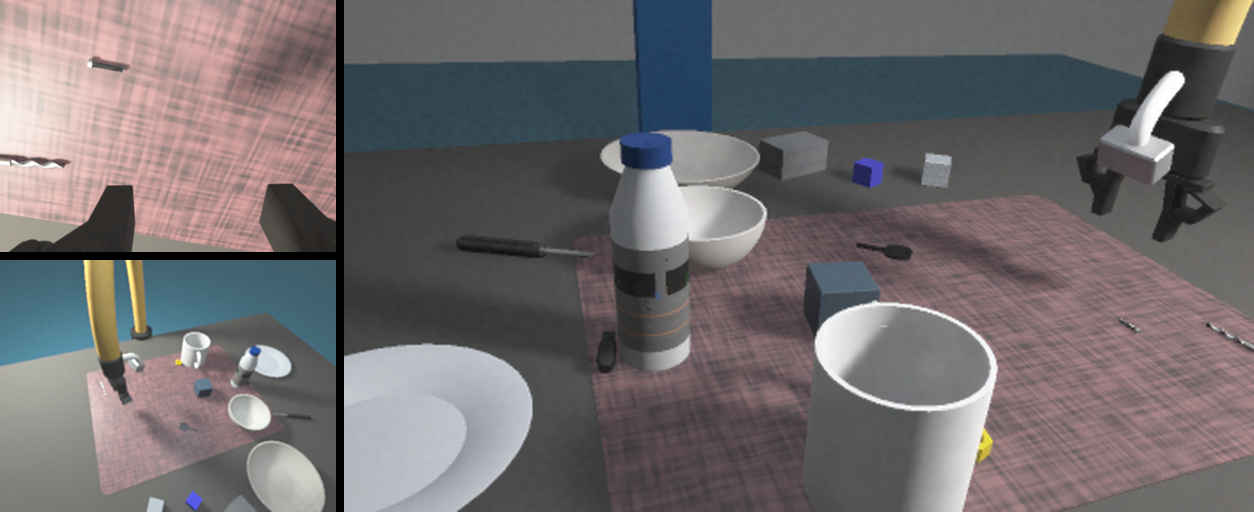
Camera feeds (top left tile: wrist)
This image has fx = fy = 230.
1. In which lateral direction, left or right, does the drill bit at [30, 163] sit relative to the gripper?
left
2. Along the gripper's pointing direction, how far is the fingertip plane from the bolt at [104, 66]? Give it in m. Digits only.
0.061
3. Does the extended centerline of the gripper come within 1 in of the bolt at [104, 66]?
no
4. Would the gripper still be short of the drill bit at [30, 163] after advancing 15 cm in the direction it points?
no
